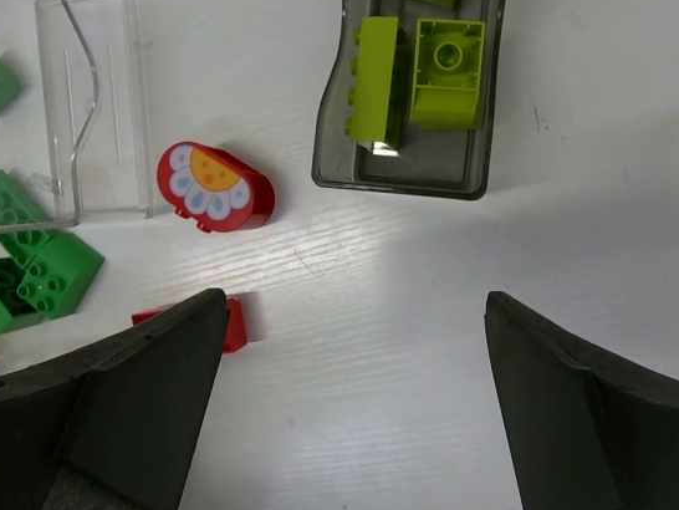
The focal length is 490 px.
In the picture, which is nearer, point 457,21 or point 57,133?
point 457,21

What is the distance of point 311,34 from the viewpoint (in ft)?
0.94

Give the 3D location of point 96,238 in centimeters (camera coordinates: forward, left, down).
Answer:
(33.4, 16.1, -1.1)

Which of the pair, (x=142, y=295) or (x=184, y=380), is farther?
(x=142, y=295)

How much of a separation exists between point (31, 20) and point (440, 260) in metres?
0.31

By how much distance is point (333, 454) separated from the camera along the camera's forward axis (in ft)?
1.00

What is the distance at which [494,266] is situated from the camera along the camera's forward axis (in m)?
0.27

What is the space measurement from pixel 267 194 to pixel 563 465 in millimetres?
232

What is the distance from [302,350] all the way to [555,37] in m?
0.23

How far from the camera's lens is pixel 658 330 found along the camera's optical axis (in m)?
0.25

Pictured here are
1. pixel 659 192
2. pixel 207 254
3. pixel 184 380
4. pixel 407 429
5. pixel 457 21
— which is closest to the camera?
pixel 184 380

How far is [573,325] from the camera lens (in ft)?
0.87

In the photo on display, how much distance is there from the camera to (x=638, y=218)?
25.1 cm

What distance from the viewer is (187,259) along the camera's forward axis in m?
0.32

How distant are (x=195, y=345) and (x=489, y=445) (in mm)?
216

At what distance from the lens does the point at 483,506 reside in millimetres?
286

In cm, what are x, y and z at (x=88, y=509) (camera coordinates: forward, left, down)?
(8.4, 4.1, 4.2)

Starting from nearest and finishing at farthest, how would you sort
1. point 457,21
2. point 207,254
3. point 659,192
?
point 457,21 < point 659,192 < point 207,254

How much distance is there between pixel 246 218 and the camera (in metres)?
0.27

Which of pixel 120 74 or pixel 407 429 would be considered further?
pixel 120 74

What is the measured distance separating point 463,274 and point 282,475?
0.17 meters

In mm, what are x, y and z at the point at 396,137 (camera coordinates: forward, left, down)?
(264, -31, -64)
